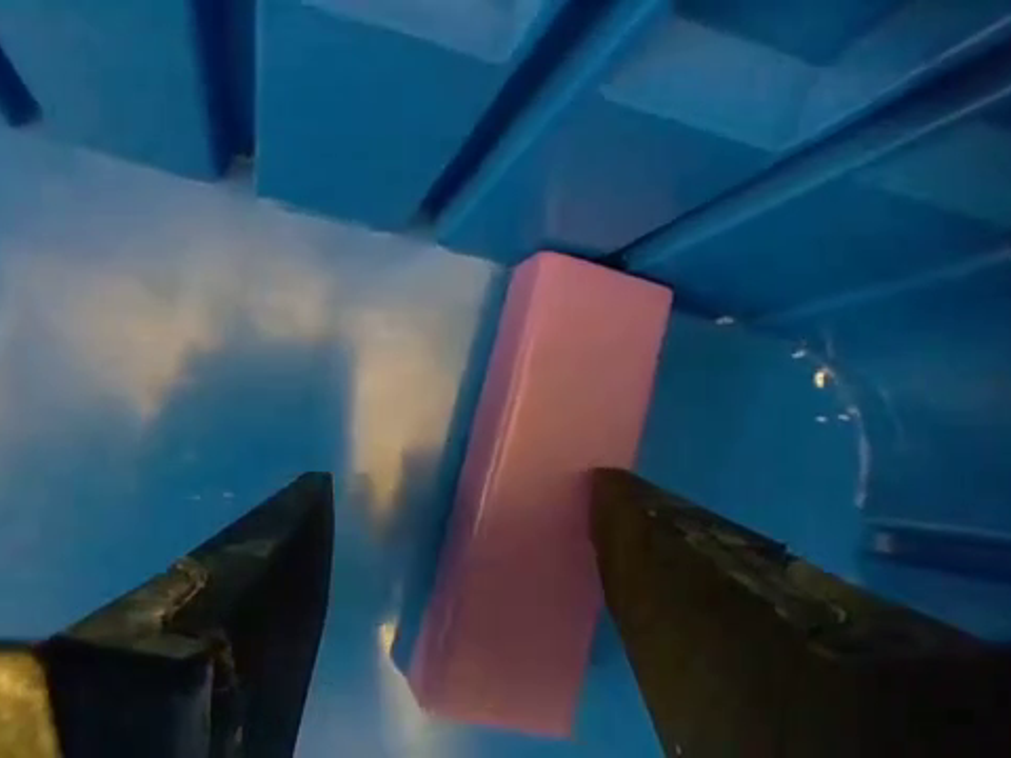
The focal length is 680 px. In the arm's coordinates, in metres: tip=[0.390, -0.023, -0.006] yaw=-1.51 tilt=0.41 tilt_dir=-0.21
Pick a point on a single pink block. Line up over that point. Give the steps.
Single pink block: pixel (540, 485)
Going straight down, the gripper lands at: (470, 503)
Offset right in the picture ≈ 0.010 m
Offset up in the picture ≈ 0.003 m
Picture right, in the arm's axes = (cos(yaw), sin(yaw)) = (cos(-1.51), sin(-1.51)) = (0.061, -0.998)
Picture up, in the arm's axes = (-sin(yaw), cos(yaw)) = (0.998, 0.061)
Move = offset right × picture right + offset up × picture up = 0.010 × (0.061, -0.998) + 0.003 × (0.998, 0.061) = (0.004, -0.010) m
Goal = tip + move = (0.390, -0.023) + (0.004, -0.010) = (0.394, -0.033) m
Distance to move = √(0.004² + (-0.010)²) = 0.011 m
Already lined up (within 0.02 m)? 0.011 < 0.02, so yes
